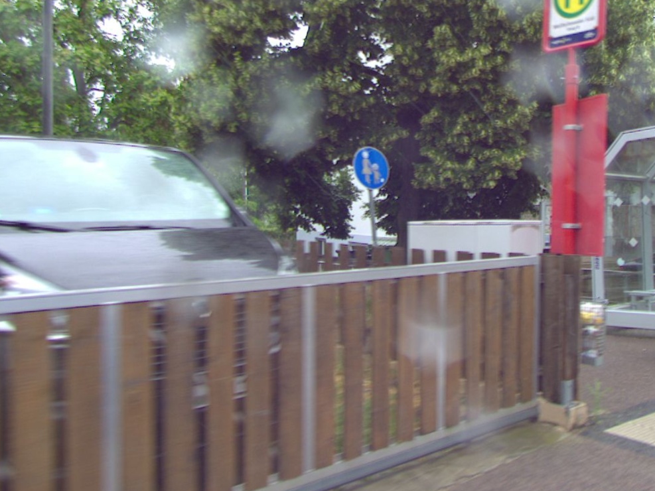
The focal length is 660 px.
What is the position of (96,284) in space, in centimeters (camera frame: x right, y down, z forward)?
(-97, 16, 283)

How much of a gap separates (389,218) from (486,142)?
9.26 ft

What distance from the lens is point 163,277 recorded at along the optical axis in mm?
2981

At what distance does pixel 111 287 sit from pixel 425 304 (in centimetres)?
322

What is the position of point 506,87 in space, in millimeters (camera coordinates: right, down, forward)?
(2732, -2305, 9845)

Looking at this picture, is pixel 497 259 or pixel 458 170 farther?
pixel 458 170

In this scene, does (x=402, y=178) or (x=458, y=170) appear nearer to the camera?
(x=458, y=170)

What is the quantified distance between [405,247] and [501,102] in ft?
17.7

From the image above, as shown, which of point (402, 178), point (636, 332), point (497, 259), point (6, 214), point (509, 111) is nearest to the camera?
point (6, 214)

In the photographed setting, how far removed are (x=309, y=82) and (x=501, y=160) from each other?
10.9ft

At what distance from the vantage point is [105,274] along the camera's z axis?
2713 millimetres

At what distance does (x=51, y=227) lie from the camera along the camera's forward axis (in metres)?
2.69

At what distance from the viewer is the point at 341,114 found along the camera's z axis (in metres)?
11.4

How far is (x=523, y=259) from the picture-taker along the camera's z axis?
13.6 feet

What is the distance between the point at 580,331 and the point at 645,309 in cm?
85

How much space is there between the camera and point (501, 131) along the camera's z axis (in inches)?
399

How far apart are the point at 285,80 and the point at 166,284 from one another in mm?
7970

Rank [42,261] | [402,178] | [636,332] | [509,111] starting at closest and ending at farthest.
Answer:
[42,261], [636,332], [509,111], [402,178]

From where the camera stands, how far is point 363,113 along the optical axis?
11476 millimetres

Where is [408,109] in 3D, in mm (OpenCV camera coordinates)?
(1637, -2619, 13054)

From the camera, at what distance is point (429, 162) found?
10618 mm

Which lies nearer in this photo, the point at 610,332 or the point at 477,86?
the point at 610,332

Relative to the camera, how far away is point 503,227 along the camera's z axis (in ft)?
15.7
